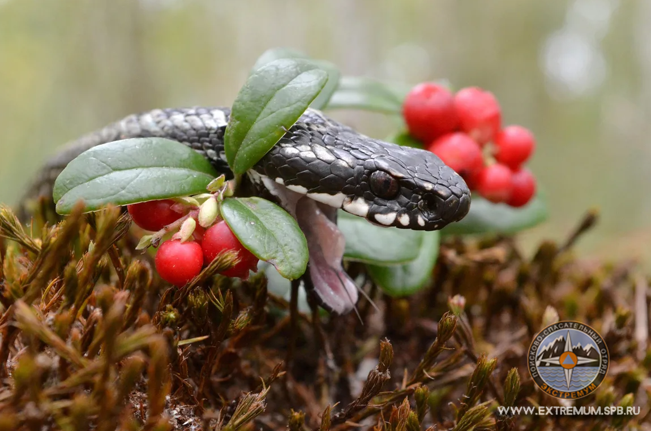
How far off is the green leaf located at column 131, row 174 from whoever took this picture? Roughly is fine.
~8 cm
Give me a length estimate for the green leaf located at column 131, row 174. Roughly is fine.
~2 cm
